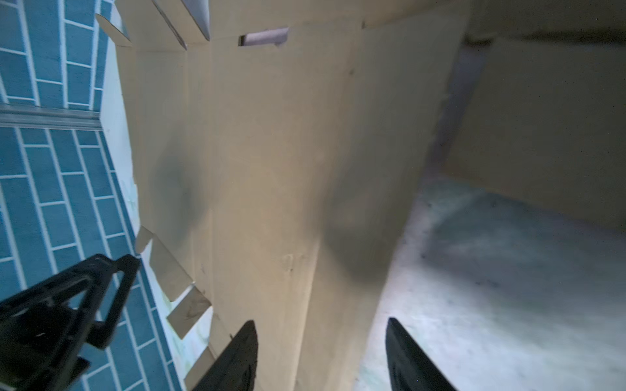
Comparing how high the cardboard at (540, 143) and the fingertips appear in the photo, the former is higher.
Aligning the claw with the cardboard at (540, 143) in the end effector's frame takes 8.1 cm to the right and 7.0 cm up.
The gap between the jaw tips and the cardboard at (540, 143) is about 10.9 cm.
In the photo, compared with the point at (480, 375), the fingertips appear higher.
